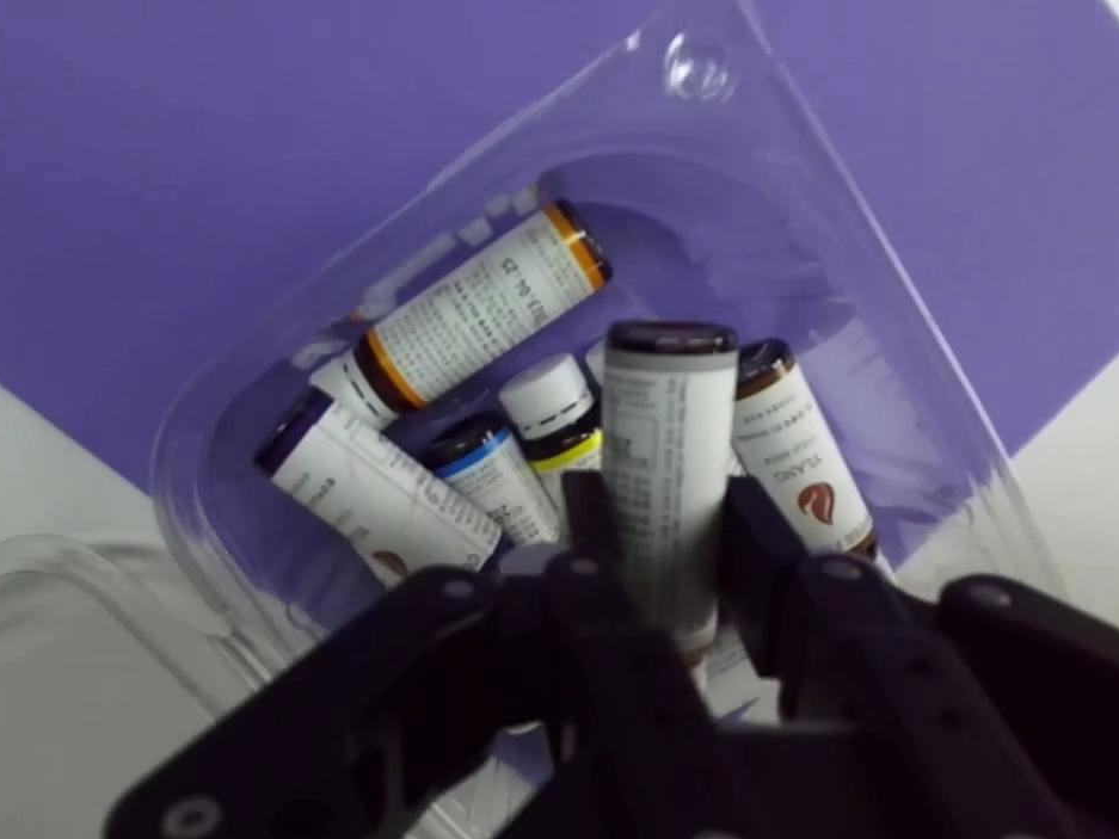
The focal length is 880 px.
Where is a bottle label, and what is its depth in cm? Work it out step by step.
Position in the image: (351, 479)
Edge pixels: (356, 548), (421, 465)
Size in pixels = √((421 − 356)² + (548 − 465)²) = 105 px
Real size ≈ 2.5 cm
Distance from the camera = focal length × real size ÷ size in pixels = 880 × 2.5 ÷ 105 = 21.0 cm
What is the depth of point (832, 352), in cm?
22.5
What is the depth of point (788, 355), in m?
0.222
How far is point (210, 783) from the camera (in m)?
0.085
